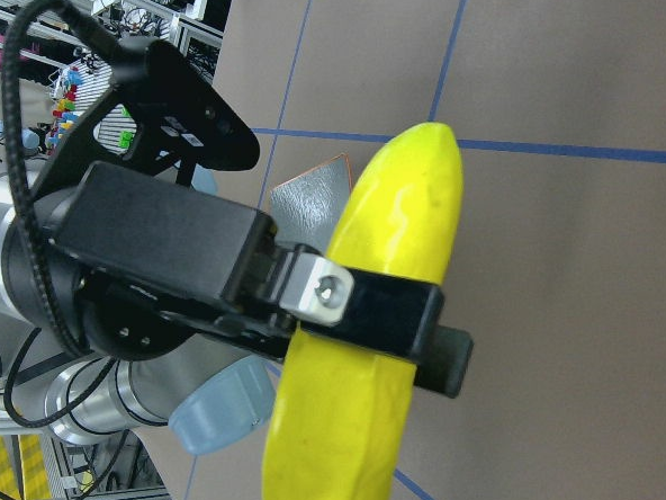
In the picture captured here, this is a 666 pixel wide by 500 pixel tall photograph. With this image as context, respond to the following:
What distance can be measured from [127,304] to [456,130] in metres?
0.514

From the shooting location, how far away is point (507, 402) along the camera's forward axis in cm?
51.7

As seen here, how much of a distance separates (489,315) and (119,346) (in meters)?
0.427

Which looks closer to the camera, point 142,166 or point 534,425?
point 142,166

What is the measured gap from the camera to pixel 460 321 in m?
0.579

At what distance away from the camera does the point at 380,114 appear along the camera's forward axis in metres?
0.751

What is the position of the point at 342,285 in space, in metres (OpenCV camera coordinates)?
(0.003, 0.010, 0.149)

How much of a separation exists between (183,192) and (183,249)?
0.057ft

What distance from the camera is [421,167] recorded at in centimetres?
16.8

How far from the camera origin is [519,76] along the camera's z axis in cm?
56.9

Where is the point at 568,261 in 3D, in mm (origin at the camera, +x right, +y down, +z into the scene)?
(222, 11, 490)

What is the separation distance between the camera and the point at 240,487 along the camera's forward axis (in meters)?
0.900

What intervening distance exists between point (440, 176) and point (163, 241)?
3.47 inches

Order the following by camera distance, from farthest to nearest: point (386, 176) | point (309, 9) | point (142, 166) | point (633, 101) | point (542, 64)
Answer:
point (309, 9) > point (542, 64) > point (633, 101) > point (142, 166) > point (386, 176)

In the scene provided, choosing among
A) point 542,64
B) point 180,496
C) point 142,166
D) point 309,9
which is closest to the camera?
point 142,166

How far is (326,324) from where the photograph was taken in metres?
0.151

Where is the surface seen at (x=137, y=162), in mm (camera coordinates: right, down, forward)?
(-94, -42, 250)

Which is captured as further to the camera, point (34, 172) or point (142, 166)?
point (142, 166)

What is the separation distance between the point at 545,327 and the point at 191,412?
1.104 feet

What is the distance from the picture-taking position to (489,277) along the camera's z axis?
0.557 metres

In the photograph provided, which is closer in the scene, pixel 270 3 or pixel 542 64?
pixel 542 64

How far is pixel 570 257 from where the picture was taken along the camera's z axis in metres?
0.489

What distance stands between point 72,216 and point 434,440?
517 mm
